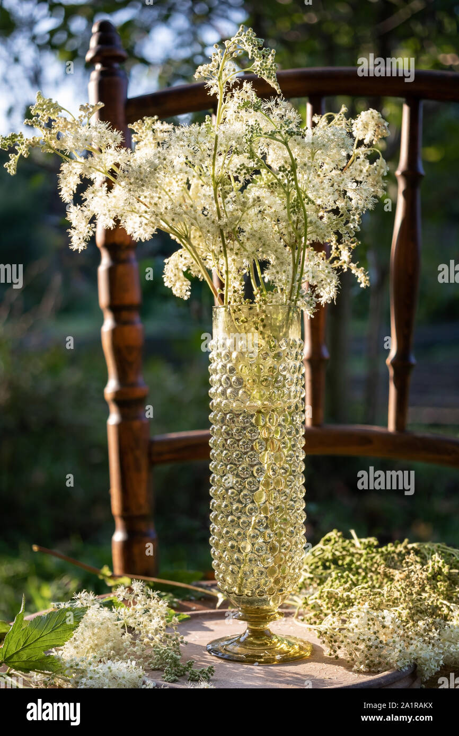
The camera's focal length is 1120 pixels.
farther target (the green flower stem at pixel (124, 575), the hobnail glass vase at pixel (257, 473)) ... the green flower stem
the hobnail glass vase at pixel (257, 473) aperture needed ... 2.2 inches
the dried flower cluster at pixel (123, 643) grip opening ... 3.2 inches
